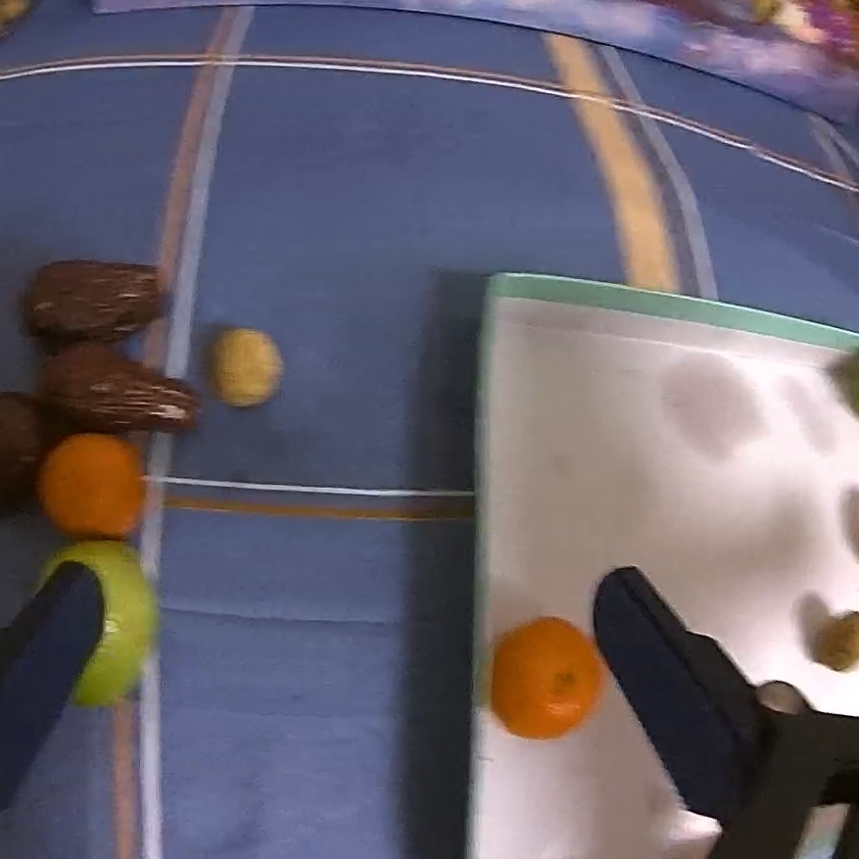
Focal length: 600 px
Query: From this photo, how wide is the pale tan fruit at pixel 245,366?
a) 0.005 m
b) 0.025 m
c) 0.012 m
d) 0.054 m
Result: b)
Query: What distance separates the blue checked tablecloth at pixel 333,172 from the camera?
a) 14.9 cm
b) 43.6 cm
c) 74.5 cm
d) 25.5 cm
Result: d)
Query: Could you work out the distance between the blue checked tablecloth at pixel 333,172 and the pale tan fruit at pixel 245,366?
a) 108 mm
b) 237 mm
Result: a)
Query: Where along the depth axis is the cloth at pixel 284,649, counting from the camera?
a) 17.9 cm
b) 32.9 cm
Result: a)
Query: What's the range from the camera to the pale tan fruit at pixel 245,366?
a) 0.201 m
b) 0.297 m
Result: a)
